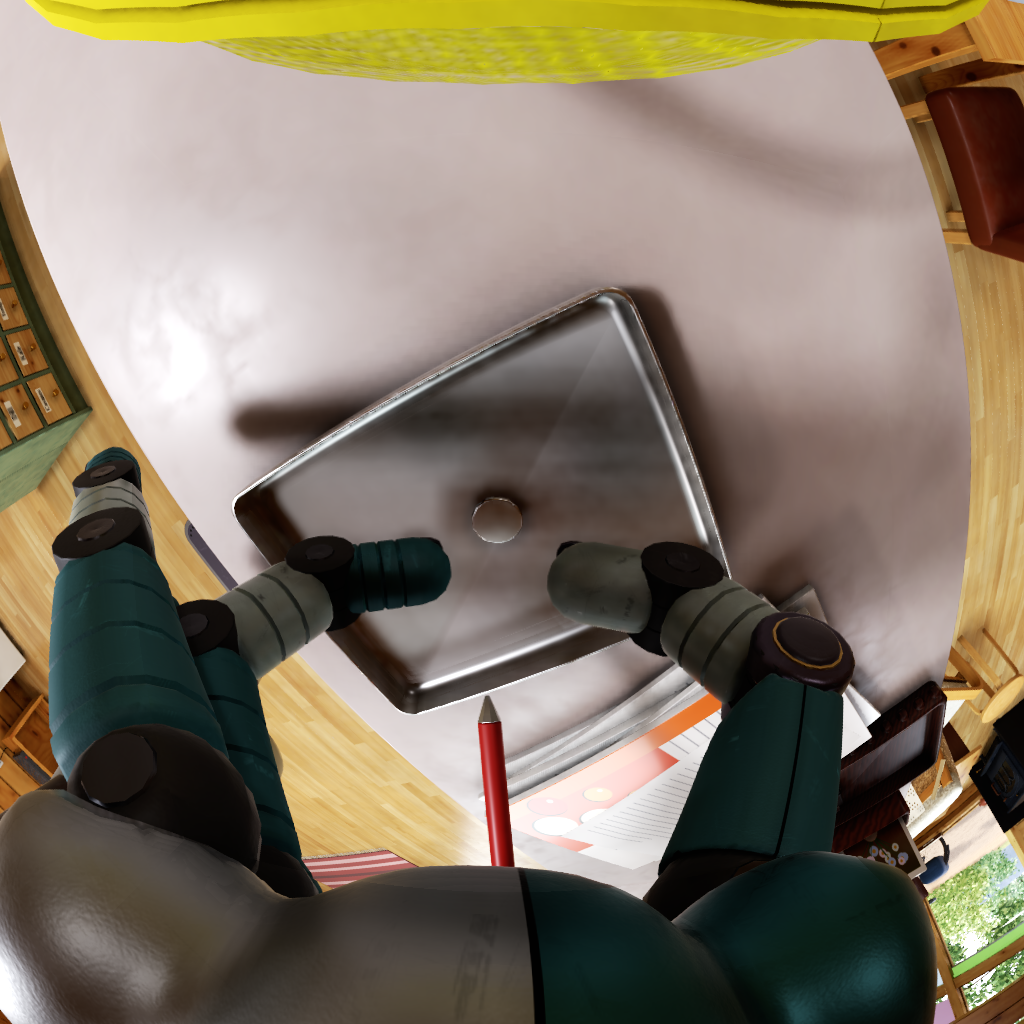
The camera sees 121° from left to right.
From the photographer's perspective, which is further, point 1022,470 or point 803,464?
point 1022,470

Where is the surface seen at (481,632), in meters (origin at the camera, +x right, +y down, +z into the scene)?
(-0.017, 0.066, 0.259)

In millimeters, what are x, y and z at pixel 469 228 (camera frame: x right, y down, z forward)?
(-17, -114, 172)

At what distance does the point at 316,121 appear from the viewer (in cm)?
14.6

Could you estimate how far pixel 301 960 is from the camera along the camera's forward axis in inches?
0.97

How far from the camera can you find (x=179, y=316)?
181 mm

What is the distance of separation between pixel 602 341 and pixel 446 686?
0.679 feet

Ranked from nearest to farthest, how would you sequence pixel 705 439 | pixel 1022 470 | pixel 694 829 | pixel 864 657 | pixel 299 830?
pixel 694 829 → pixel 705 439 → pixel 864 657 → pixel 1022 470 → pixel 299 830

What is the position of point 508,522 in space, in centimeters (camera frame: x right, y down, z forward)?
(-0.2, 0.5, 22.3)

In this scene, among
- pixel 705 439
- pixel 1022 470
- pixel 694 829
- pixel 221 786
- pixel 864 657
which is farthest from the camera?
pixel 1022 470

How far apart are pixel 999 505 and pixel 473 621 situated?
8.743ft

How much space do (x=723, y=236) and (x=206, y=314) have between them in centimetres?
23.5

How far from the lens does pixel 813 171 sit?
0.15 m

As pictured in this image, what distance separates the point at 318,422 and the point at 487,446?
79 mm

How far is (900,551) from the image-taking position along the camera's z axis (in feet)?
0.80

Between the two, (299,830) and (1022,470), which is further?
(299,830)

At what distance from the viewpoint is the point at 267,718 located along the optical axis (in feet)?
6.45

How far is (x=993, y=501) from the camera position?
147.2 cm

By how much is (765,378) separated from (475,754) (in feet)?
0.98

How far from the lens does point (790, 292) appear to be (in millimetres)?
180

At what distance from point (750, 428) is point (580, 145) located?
0.15 meters

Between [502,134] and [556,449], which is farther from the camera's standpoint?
[556,449]

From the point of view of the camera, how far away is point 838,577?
0.25 metres
